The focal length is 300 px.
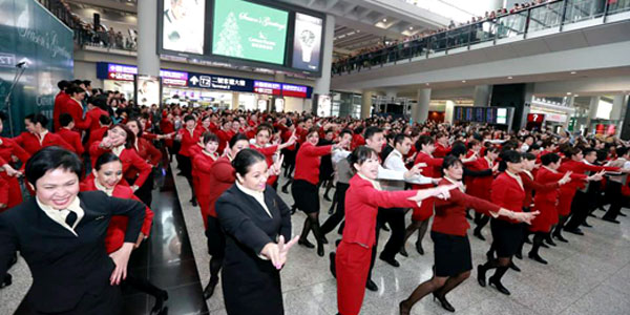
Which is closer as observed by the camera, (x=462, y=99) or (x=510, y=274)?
(x=510, y=274)

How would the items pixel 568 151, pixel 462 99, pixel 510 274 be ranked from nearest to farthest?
pixel 510 274 → pixel 568 151 → pixel 462 99

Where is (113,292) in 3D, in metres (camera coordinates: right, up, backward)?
(-1.10, -0.74, -1.62)

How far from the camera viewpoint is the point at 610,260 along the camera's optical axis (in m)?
4.51

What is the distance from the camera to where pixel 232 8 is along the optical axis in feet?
42.8

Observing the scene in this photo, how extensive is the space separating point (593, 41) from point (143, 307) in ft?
45.1

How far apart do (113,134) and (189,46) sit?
1099 cm

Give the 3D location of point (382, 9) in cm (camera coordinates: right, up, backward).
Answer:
(378, 823, -1656)

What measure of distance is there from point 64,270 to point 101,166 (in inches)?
33.8

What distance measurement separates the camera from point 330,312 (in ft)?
9.14

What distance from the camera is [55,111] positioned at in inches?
203

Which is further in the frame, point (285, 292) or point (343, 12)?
point (343, 12)

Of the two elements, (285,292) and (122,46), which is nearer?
(285,292)

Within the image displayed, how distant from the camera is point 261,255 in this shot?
1.42 metres

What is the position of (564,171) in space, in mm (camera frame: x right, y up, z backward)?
(3977, -226, -4734)

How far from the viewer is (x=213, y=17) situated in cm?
1271

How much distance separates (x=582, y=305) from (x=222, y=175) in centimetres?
410

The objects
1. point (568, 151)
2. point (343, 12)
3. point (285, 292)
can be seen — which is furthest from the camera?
point (343, 12)

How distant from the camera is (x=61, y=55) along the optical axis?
24.1ft

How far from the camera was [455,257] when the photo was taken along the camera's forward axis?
104 inches

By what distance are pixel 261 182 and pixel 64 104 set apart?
5389mm

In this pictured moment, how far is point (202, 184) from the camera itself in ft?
11.4

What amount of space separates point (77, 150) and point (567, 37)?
13805 mm
